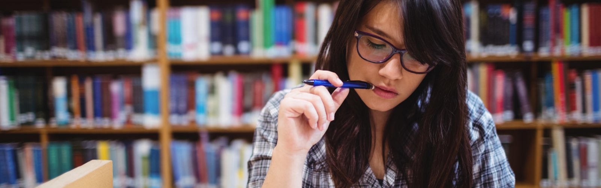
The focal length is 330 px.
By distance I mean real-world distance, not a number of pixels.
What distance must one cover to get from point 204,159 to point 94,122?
0.67m

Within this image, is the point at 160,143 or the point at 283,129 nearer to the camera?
the point at 283,129

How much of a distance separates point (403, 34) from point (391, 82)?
12 centimetres

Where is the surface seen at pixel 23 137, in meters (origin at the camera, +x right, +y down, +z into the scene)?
(-1.85, 0.29, 2.22)

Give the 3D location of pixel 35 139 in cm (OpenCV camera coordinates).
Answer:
(-180, 31, 225)

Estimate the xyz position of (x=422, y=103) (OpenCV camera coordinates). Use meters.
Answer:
(0.32, 0.03, 0.89)

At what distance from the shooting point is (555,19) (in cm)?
171

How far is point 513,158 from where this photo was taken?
2076 millimetres

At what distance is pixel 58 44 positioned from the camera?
1843mm

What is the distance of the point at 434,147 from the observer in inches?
32.4

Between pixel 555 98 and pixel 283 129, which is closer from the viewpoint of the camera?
pixel 283 129

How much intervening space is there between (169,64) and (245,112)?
0.53 m

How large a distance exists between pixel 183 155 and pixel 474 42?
1.71 meters

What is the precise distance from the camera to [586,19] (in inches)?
67.0

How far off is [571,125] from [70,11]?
2986mm

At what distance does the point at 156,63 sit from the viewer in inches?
72.7

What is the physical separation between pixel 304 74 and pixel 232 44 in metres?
0.46

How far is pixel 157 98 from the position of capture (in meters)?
1.84

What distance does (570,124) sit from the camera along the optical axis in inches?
69.2

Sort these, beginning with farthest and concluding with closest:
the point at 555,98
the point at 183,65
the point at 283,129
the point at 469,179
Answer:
the point at 183,65 > the point at 555,98 > the point at 469,179 > the point at 283,129

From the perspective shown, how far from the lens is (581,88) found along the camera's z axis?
174 centimetres

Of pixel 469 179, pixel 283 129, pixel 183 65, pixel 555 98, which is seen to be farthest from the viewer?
pixel 183 65

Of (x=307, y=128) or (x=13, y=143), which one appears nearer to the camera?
(x=307, y=128)
